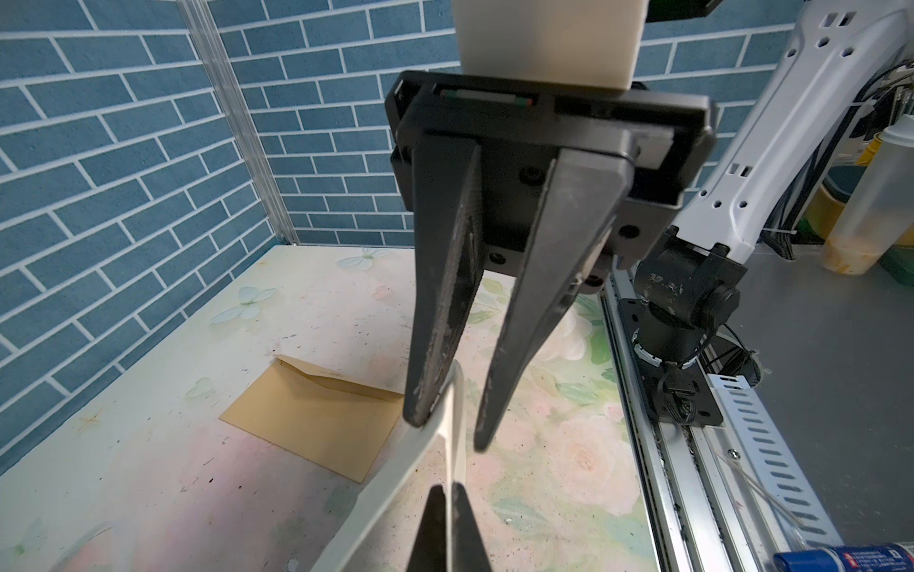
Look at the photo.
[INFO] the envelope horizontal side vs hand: Left
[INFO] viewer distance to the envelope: 396mm
